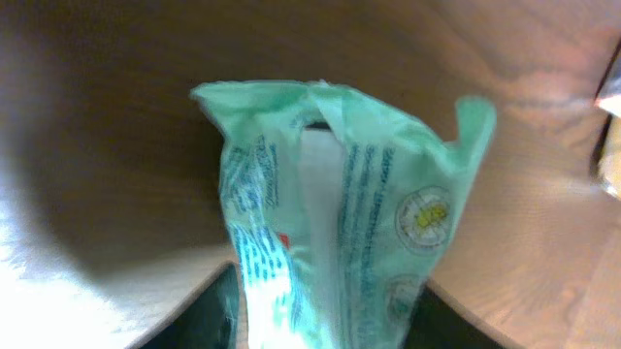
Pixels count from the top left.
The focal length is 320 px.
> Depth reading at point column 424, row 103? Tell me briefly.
Around 14.8 cm.
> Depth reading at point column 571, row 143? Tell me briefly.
Around 27.7 cm.
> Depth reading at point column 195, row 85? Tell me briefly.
Around 8.9 cm.
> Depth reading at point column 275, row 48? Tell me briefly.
Around 10.0 cm.
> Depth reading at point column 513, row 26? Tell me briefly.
Around 17.5 cm.
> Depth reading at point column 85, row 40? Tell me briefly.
Around 7.3 cm.
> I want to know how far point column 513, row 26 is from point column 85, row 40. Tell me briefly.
The distance is about 20.3 cm.
